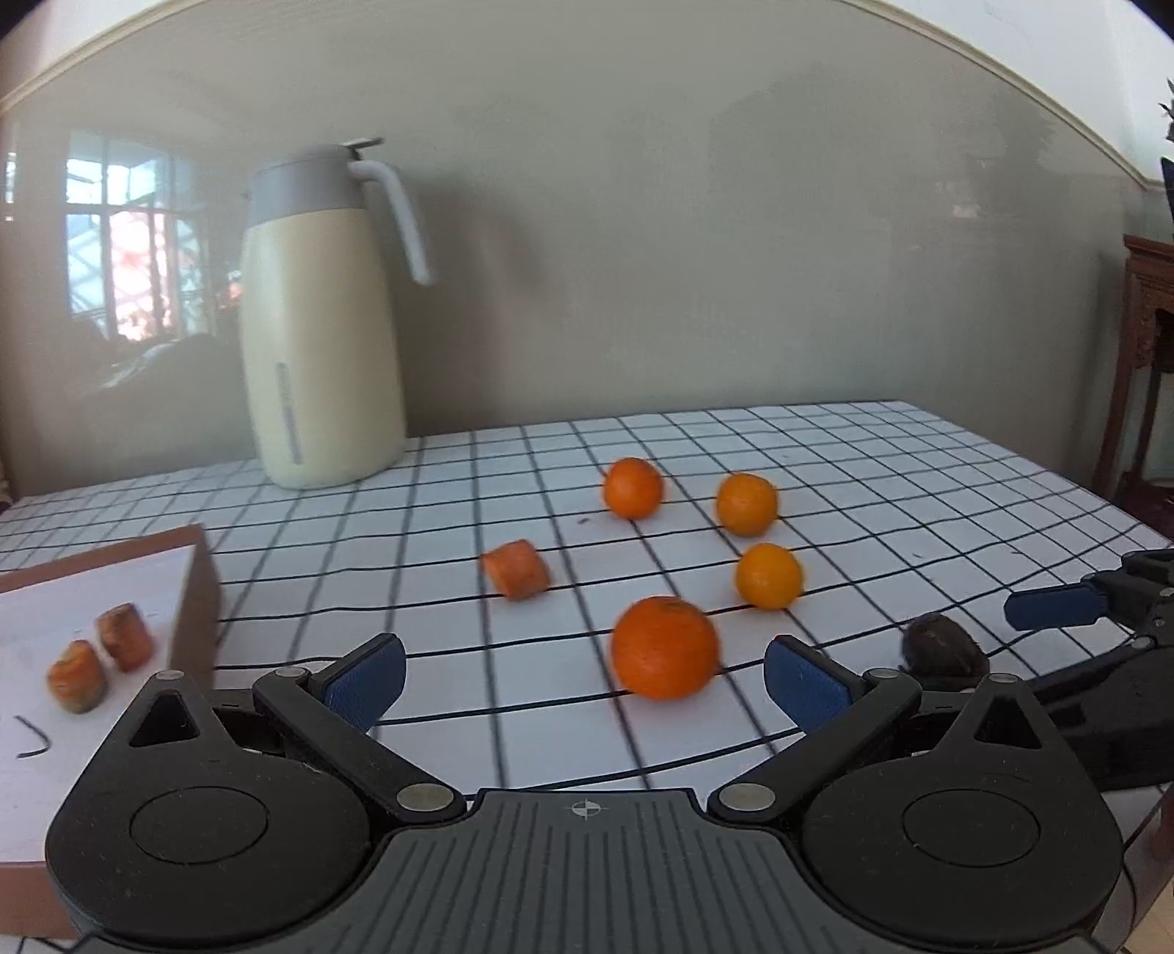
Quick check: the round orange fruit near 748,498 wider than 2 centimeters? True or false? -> true
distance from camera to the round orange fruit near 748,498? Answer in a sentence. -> Relative to the camera, the round orange fruit near 748,498 sits at a depth of 0.310 meters.
